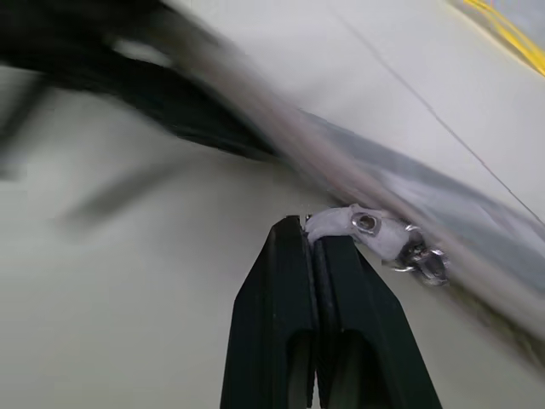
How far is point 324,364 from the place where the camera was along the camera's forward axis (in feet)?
0.208

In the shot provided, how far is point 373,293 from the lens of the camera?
6.4 cm

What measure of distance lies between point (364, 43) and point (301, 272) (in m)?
0.261

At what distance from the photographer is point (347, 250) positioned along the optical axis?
0.236 feet

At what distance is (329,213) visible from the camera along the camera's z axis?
0.082 m

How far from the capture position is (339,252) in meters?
0.072

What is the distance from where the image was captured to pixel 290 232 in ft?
0.251

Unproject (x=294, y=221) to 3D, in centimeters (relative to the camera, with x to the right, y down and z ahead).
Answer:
(0.6, 0.4, 8.0)

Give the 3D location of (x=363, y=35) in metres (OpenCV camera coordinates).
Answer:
(0.079, -0.141, 0.277)

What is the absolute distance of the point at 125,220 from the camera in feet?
0.465

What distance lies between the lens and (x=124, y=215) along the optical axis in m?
0.142

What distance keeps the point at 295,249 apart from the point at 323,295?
12mm

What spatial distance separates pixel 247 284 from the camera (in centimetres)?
6.8

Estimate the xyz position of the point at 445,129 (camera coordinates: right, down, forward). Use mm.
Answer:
(129, -55, 243)
